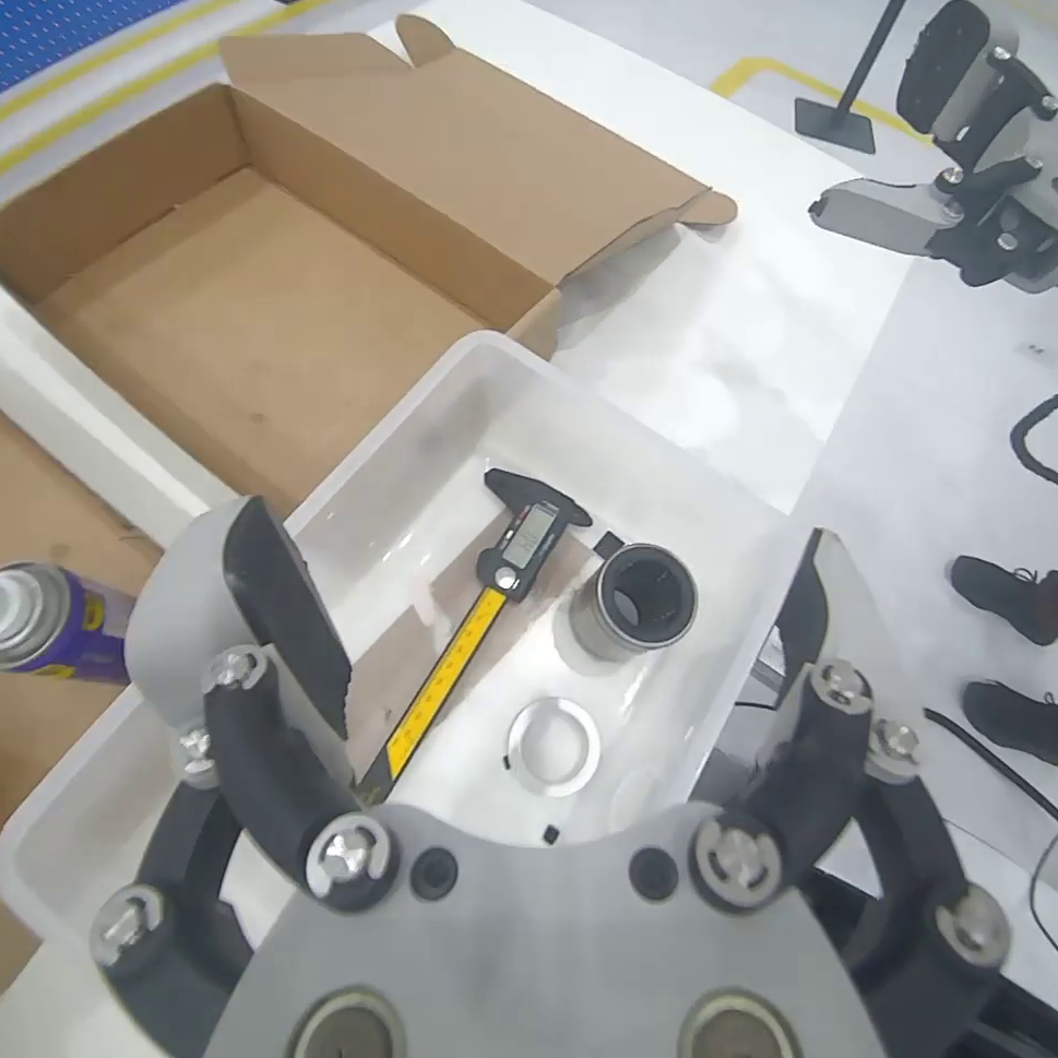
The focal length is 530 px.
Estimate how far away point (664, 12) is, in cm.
211.6
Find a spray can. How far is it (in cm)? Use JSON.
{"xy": [36, 619], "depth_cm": 18.7}
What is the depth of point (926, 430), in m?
1.315
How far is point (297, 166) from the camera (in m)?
0.391
